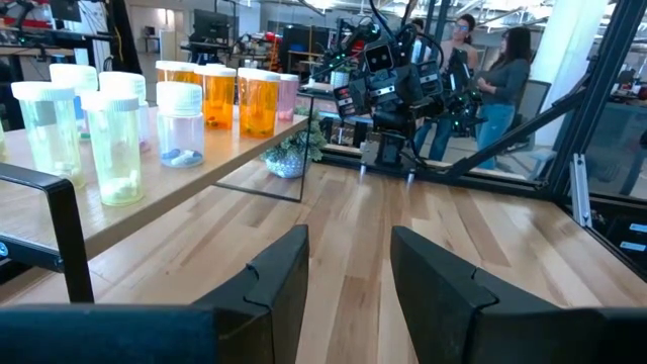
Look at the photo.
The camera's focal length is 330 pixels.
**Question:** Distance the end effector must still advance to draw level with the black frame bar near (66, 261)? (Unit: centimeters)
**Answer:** Approximately 3.6 cm.

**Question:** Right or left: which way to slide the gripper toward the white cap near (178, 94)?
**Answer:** Left.

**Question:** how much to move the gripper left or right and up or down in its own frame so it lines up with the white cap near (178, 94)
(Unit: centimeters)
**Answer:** Left by 11.6 cm and up by 3.6 cm.

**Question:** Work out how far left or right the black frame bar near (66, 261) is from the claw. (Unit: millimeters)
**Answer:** Left by 135 mm.

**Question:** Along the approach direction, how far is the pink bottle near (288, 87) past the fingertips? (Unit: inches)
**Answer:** Approximately 15.3 in.

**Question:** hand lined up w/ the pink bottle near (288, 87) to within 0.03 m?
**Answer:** No.

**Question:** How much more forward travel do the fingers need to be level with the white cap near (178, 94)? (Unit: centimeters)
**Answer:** Approximately 14.5 cm.

